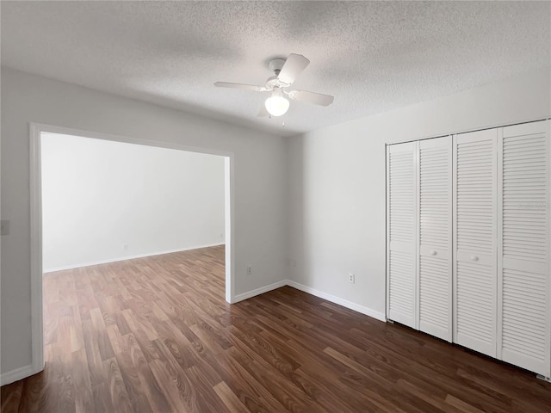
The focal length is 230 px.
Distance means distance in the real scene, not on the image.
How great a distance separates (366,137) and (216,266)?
3.81 m

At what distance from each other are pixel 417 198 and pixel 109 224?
5.97m

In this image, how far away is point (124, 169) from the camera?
541cm

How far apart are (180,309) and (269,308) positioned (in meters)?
1.17

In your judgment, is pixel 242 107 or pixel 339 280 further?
pixel 339 280

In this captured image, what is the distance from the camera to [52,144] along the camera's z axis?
4.57 m

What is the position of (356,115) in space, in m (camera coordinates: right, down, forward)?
(1.00, -1.12, 2.88)

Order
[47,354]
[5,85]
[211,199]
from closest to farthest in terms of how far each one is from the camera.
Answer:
[5,85], [47,354], [211,199]

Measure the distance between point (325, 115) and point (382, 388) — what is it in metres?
2.74

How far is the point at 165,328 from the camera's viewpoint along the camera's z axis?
2.60 m

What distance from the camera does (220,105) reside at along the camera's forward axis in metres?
2.54

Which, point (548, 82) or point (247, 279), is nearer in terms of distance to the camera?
point (548, 82)

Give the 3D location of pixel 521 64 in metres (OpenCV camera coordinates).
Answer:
(1.85, -1.07, 1.76)

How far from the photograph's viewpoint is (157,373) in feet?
6.36

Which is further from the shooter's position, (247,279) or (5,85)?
(247,279)

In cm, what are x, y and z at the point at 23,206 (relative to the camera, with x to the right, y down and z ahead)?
(-202, 0, 187)

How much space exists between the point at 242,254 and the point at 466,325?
8.52 feet

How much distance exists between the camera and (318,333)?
8.34ft

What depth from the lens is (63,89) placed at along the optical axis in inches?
79.5

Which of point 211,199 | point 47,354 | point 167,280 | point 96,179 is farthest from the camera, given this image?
point 211,199

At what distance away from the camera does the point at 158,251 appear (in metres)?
5.95

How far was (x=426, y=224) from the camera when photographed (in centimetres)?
245

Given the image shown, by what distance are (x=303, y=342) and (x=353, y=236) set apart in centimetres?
144
